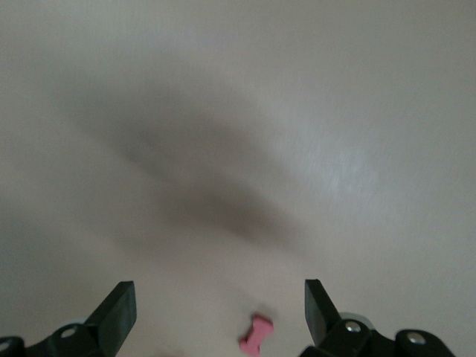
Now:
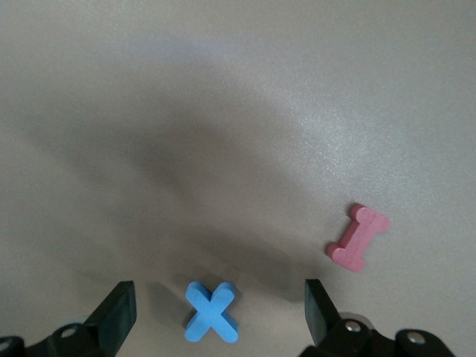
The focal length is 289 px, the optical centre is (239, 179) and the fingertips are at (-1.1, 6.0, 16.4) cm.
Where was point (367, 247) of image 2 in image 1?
[260, 343]
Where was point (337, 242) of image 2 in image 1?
[244, 337]
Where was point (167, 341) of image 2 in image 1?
out of view
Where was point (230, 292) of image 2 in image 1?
out of view
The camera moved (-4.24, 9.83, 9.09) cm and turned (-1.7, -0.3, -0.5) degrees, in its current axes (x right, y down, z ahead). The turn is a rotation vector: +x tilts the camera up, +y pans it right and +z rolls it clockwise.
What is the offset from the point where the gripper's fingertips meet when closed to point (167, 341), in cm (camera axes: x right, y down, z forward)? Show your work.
Same point in image 1: out of view, so can't triangulate
Depth by eye ≈ 16.3 cm
Right of the camera ≈ -4.1 cm
Down from the camera ≈ 9.3 cm
Offset = (right, down, depth) − fingertips = (-4.1, 9.3, 16.3) − (-1.1, 6.0, 16.4) = (-3.0, 3.3, -0.1) cm
Would closing now pinch that exact spot? no
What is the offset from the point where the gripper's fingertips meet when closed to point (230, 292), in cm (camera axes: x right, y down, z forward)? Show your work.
Same point in image 1: out of view, so can't triangulate
Depth by eye ≈ 14.7 cm
Right of the camera = (x − centre x) × depth ÷ focal length = (230 − 239) × 14.7 ÷ 289 = -0.5 cm
Down from the camera = (y − centre y) × depth ÷ focal length = (292 − 179) × 14.7 ÷ 289 = 5.7 cm
Offset = (right, down, depth) − fingertips = (-0.5, 5.7, 14.7) − (-1.1, 6.0, 16.4) = (0.6, -0.3, -1.7) cm
Would closing now pinch that exact spot? yes
